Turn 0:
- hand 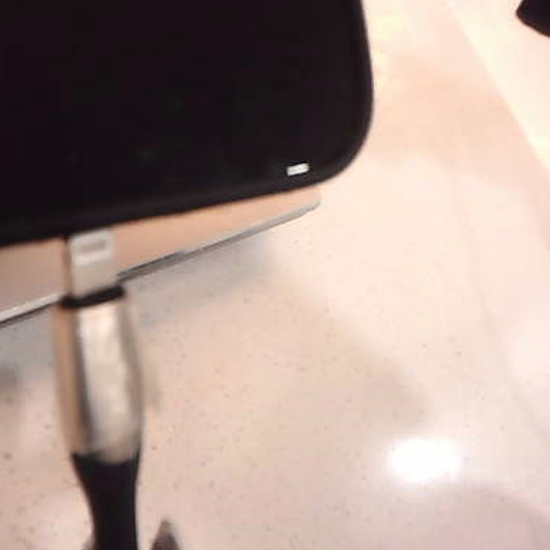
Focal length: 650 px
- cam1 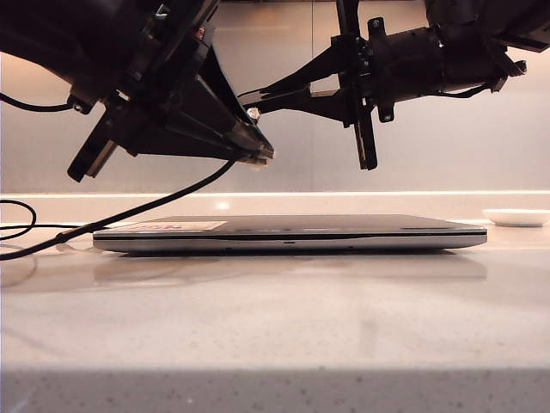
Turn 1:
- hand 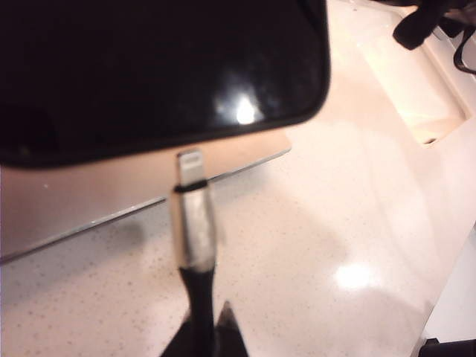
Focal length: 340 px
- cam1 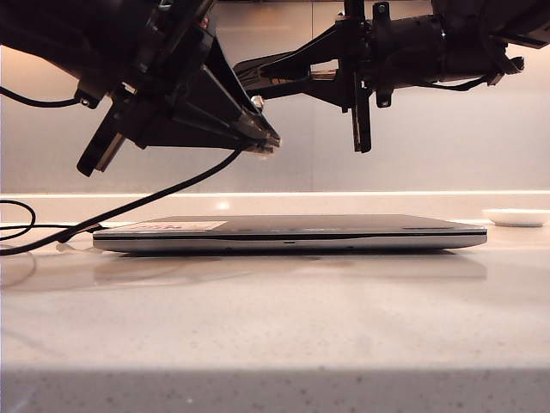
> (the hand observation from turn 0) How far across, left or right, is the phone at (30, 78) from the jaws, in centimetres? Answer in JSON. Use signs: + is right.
{"right_cm": -0.7}
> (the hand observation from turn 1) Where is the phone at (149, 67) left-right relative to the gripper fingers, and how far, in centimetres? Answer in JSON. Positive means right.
{"right_cm": -0.8}
